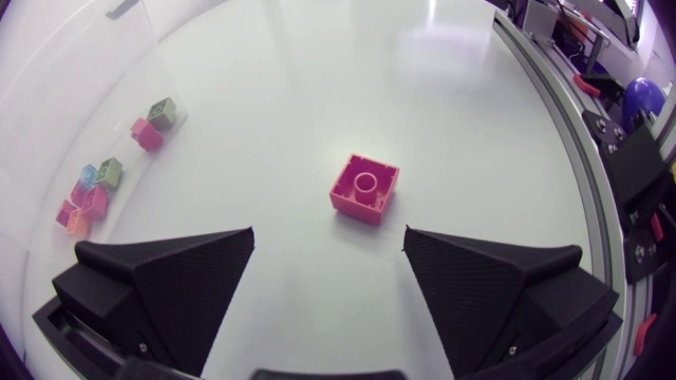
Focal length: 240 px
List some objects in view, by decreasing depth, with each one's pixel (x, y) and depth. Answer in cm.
- green toy block: [162, 115], 20.5 cm
- pink toy block: [144, 132], 18.9 cm
- pink toy block: [363, 190], 13.5 cm

